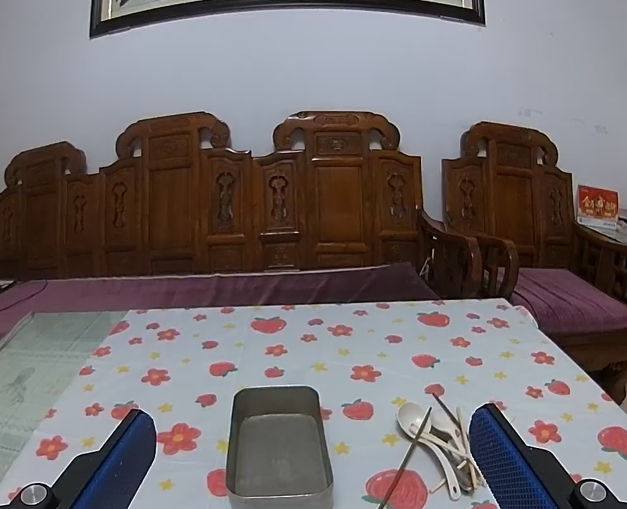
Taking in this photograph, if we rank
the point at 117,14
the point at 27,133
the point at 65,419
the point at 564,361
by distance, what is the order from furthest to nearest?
the point at 27,133
the point at 117,14
the point at 564,361
the point at 65,419

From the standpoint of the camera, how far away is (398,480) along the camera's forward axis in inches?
16.87

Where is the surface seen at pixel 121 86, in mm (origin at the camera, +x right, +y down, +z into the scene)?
(-864, -792, 1513)

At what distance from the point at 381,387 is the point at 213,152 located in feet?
4.16

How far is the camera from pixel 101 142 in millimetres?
1569

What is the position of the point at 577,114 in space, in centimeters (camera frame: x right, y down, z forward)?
(131.7, -75.1, 156.1)

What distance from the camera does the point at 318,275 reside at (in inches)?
59.19

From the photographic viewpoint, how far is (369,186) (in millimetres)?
1596

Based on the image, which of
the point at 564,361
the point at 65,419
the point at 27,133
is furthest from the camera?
the point at 27,133

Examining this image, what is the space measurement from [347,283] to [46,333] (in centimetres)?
101.0

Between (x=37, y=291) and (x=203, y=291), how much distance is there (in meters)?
0.80

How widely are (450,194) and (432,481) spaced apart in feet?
4.54

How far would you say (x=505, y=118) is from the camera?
1.58 metres

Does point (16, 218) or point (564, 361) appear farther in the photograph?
point (16, 218)

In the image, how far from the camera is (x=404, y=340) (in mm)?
788

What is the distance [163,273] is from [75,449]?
1.17m

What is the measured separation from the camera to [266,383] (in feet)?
2.13

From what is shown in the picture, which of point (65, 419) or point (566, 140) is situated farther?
point (566, 140)

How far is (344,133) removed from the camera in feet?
5.19

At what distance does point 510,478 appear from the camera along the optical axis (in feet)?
0.25

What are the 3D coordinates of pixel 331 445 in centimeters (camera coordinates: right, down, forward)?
(2.6, 26.4, 49.8)

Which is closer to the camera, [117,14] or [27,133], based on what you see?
[117,14]

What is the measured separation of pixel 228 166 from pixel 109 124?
626 millimetres
